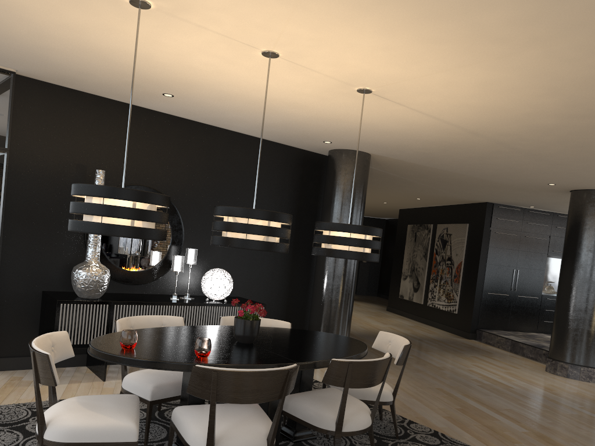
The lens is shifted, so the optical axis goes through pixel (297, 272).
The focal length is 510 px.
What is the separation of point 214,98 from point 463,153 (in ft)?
9.62

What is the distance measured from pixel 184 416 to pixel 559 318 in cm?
648

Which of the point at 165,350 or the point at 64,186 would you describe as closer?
the point at 165,350

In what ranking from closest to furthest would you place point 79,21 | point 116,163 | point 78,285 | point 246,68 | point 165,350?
point 165,350 < point 79,21 < point 246,68 < point 78,285 < point 116,163

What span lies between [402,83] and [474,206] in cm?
726

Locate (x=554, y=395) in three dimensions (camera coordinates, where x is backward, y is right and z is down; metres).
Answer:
(-6.30, 3.15, 1.51)

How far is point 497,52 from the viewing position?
302 centimetres

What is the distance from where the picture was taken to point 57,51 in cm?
389

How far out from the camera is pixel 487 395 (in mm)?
5908

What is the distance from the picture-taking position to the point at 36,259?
4906mm

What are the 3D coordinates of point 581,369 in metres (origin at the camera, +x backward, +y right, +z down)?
(-7.33, 4.06, 1.39)

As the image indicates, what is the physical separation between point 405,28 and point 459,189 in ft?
20.8

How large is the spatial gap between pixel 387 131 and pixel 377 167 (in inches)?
88.9

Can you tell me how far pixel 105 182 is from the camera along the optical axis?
5216 millimetres

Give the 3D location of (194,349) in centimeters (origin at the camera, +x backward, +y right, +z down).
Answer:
(-298, -60, 45)

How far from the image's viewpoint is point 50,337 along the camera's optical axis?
2997 millimetres

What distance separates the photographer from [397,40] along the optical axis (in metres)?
3.01

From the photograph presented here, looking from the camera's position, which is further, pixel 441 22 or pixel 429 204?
pixel 429 204

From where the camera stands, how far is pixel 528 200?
360 inches

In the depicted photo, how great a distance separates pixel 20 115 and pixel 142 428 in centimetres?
308

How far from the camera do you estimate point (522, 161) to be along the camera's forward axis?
234 inches

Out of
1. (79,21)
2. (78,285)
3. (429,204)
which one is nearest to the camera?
(79,21)

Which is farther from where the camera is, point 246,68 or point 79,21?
point 246,68
